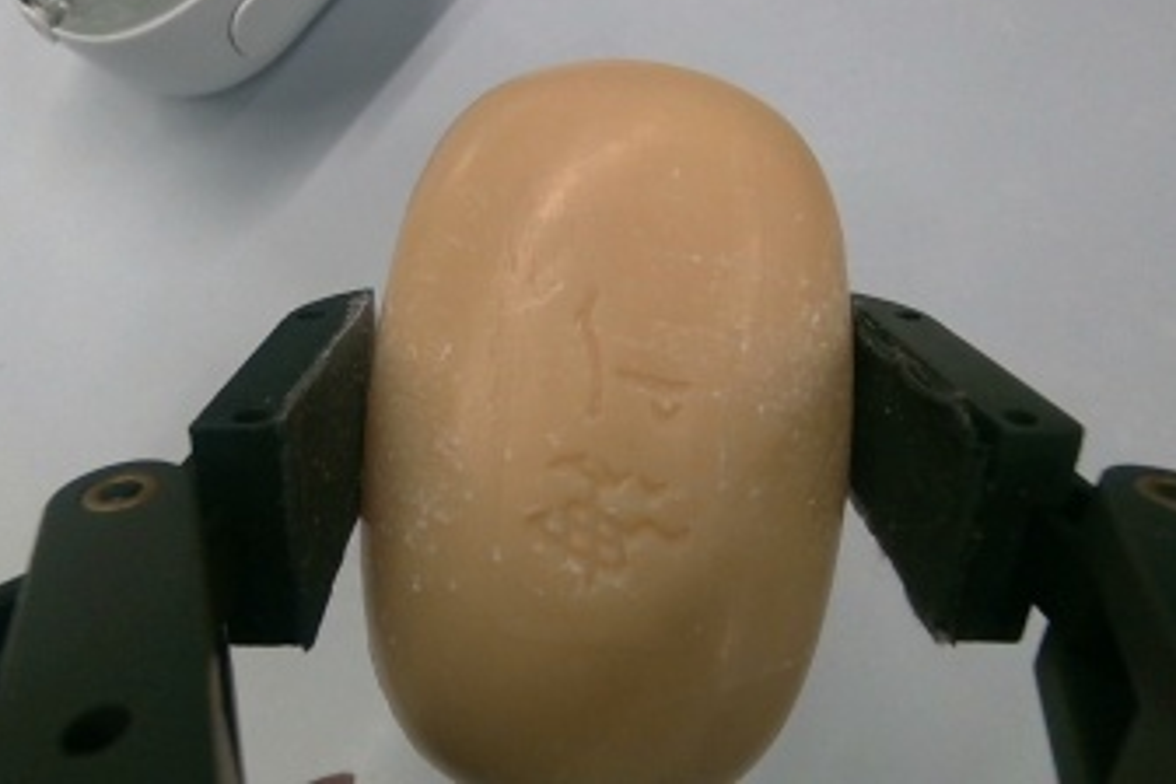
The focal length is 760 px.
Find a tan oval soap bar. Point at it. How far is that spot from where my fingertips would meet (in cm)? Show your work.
Where the fingertips would meet: at (587, 331), depth ≈ 10.8 cm
Tan oval soap bar: at (610, 411), depth ≈ 7.7 cm
Ahead = object depth - fingertip depth = 7.7 - 10.8 = -3.1 cm
Right of the fingertips ≈ 0.1 cm
Down from the fingertips ≈ 0.9 cm
Total distance = √(ahead² + right² + down²) = √((-3.1)² + 0.1² + 0.9²) = 3.2 cm
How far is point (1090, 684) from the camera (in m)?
0.066
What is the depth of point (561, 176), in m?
0.082
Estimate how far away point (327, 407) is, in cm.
8.3
